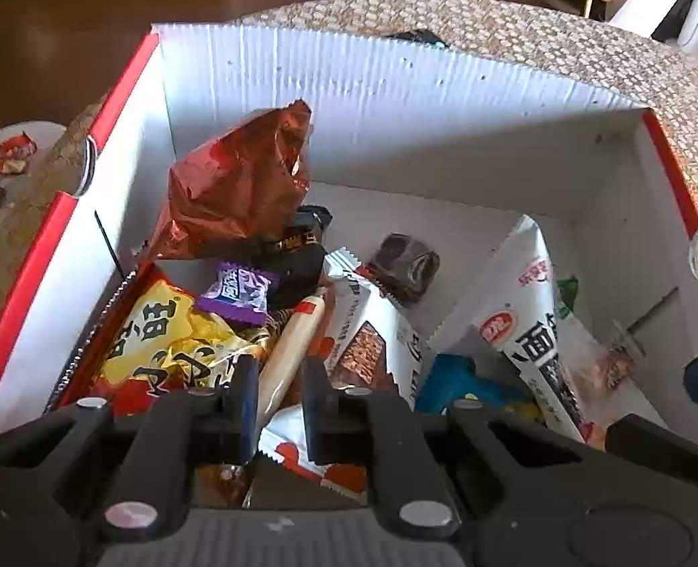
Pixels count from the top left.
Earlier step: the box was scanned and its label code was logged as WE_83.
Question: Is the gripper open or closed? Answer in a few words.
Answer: It is open

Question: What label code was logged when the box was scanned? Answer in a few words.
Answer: WE_83

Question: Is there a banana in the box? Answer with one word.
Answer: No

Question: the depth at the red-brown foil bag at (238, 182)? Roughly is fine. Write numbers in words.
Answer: twenty-one centimetres

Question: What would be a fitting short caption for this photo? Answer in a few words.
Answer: Gripper above a box of snacks

